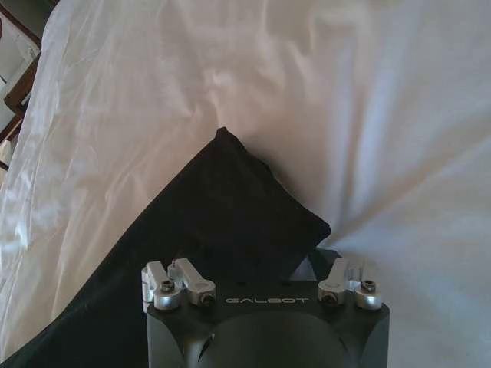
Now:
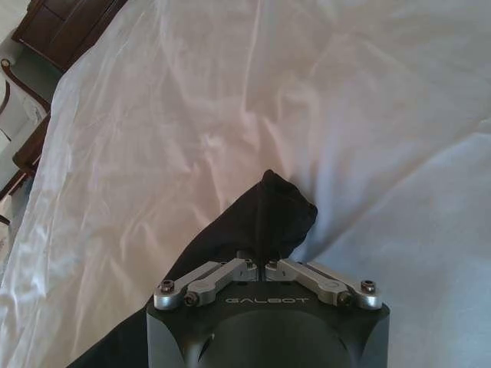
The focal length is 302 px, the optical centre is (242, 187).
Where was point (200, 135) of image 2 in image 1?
[205, 71]
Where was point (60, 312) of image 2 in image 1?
[41, 267]
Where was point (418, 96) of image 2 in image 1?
out of view
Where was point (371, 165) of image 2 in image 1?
[445, 107]
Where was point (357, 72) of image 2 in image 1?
out of view
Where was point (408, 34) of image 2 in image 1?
out of view
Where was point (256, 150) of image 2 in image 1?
[276, 87]
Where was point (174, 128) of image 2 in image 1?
[174, 63]
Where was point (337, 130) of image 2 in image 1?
[393, 59]
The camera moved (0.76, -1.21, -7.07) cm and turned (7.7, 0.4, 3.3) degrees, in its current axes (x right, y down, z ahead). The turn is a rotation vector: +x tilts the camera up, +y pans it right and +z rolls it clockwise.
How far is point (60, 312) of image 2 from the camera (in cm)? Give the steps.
Match in image 1: (41, 267)
Lens distortion: small
Corrected for the turn = (41, 267) rotated by (-7.7, -0.4, -3.3) degrees = (34, 325)
Disparity in x = 34 - 60 = -26 px
Pixels from centre = 34 - 242 = -208 px
Depth = (focal length * move right - pixels from centre * move ahead) / disparity = (302 * 0.76 - (-208) * (-7.07)) / (-26) = (229.52 - 1470.56) / (-26) = -1241.04 / (-26) = 47.7 cm
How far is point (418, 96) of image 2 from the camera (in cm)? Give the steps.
Match in image 1: out of view, so can't triangulate
Depth: about 25.1 cm
